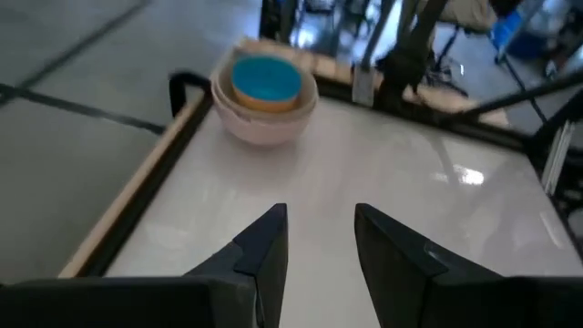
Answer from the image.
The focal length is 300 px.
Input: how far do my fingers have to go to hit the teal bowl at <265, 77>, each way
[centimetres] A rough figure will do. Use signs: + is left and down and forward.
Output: [+6, -3, +41]
